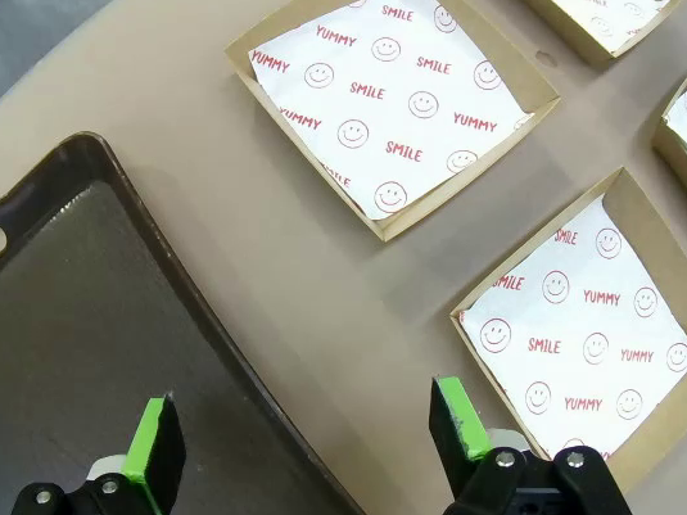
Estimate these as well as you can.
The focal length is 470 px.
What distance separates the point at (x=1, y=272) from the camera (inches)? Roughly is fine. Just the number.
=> 10
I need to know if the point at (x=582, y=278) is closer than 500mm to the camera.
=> Yes
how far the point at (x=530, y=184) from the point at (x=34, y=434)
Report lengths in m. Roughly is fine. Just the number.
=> 0.34
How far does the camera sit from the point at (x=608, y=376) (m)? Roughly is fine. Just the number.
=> 0.24
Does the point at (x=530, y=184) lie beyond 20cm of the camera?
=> Yes
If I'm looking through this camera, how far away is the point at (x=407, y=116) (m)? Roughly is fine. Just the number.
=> 0.26
